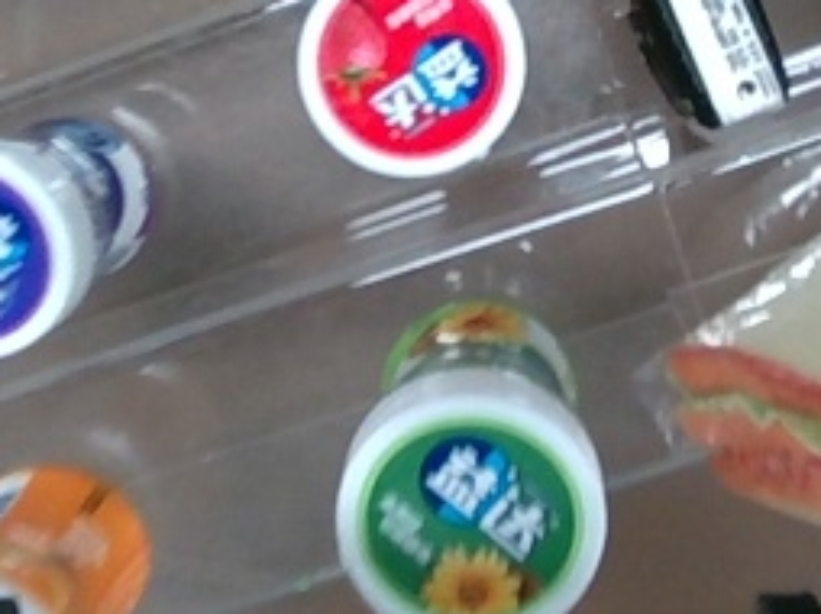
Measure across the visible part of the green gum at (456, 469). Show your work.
True span ≈ 5.5 cm
Endpoints: (364, 424), (607, 545)
Span in pixels = sqrt((607 - 364)^2 + (545 - 424)^2) = 271 px
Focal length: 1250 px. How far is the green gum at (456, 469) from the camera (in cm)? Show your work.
Depth = focal length * true span / span in pixels = 1250 * 5.5 / 271 = 25.4 cm
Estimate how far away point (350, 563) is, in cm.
25.3
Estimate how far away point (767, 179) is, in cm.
33.8
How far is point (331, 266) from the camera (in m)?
0.48
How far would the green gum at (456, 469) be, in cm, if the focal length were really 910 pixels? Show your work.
Depth = focal length * true span / span in pixels = 910 * 5.5 / 271 = 18.5 cm
